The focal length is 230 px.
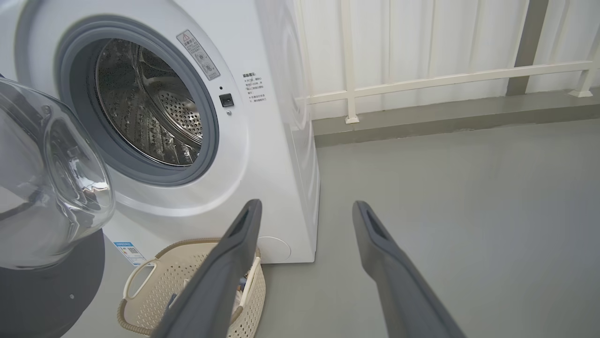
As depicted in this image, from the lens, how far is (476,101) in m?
1.164

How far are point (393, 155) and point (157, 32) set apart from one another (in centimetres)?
92.6

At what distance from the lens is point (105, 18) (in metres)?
0.341

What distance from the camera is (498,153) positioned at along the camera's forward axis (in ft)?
2.847

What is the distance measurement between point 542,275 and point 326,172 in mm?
693

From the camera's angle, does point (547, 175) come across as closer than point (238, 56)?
No

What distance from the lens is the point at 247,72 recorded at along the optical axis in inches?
13.87

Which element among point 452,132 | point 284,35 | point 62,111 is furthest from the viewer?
point 452,132

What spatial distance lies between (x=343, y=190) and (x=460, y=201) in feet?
1.193

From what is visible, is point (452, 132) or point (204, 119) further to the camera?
point (452, 132)

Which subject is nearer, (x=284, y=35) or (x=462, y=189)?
(x=284, y=35)

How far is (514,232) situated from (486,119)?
67.7 cm

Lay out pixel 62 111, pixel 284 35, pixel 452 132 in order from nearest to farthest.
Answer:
pixel 62 111 → pixel 284 35 → pixel 452 132

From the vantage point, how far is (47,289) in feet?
0.912

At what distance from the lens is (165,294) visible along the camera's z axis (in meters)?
0.551

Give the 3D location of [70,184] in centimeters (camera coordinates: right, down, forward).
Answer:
(-34.0, 2.1, 32.9)

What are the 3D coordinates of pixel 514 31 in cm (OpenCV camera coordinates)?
(94.5, -61.0, 95.3)

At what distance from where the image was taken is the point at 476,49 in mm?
1006

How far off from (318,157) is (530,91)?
1.117 metres

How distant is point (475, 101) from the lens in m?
1.158

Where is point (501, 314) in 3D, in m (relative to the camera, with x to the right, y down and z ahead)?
(0.390, 0.276, 0.423)

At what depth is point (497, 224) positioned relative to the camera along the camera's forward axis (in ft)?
1.964

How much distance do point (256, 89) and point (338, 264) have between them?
46.3 cm
